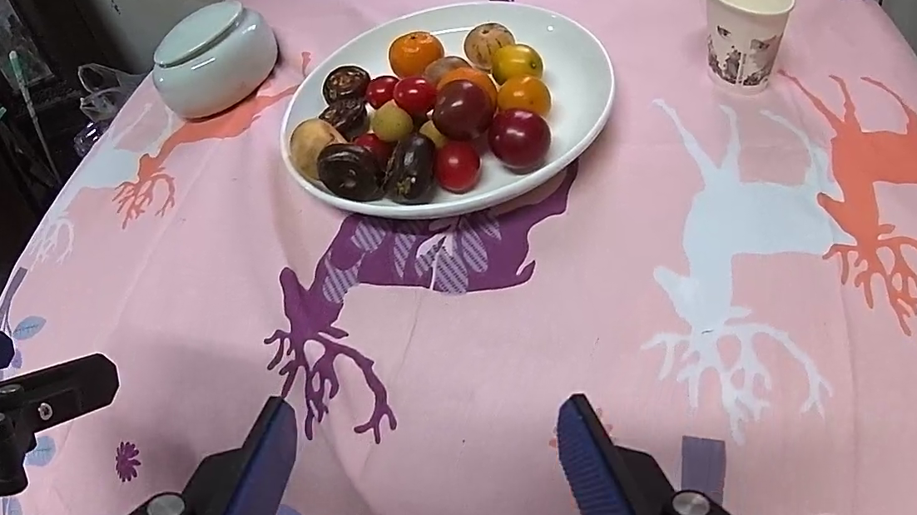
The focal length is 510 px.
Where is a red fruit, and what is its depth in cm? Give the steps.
Position in the image: (521, 136)
Endpoints: (490, 130), (548, 149)
Apparent size = √((548 - 490)² + (149 - 130)²) = 61 px
True size ≈ 3.8 cm
Distance from the camera = focal length × true size / apparent size = 510 × 3.8 / 61 = 31.8 cm
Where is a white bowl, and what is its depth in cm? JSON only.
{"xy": [216, 56], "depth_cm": 43.5}
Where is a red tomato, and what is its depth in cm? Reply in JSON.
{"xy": [415, 94], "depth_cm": 33.3}
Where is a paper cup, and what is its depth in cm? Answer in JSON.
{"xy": [738, 64], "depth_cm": 30.8}
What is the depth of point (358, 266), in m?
0.330
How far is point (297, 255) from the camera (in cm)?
34.2
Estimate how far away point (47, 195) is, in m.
1.446
